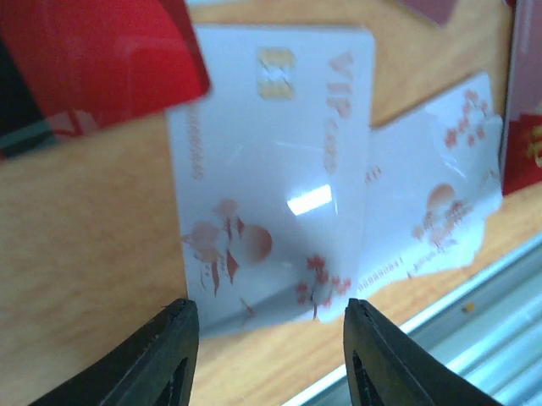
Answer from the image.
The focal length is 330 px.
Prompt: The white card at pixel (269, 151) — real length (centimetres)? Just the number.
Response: 8.6

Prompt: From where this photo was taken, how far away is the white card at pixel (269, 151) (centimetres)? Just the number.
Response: 8.9

